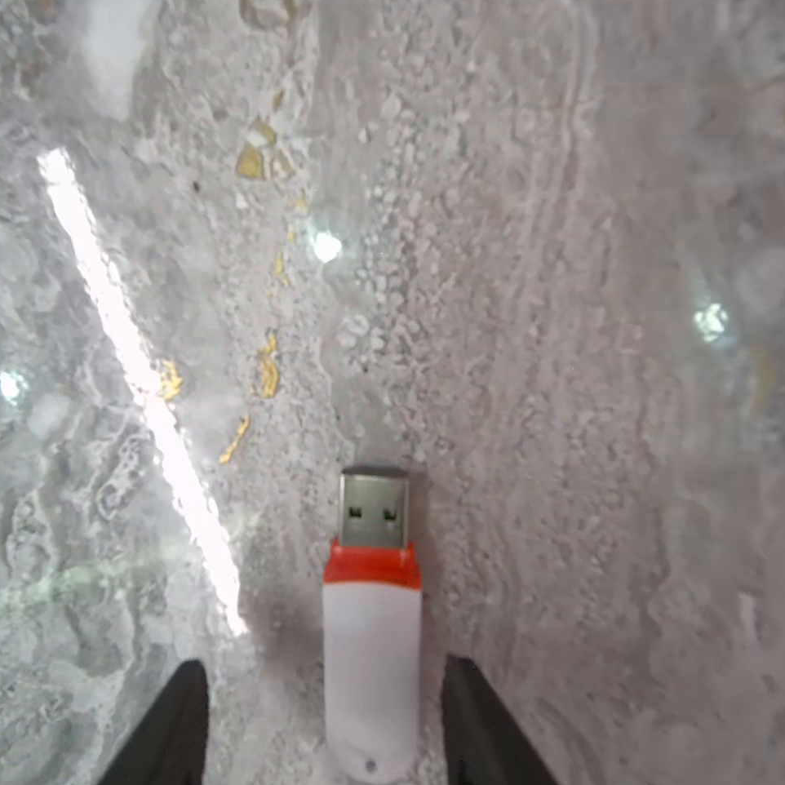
Right now, the usb drive near (x=370, y=664) is 1 cm from the gripper tips.
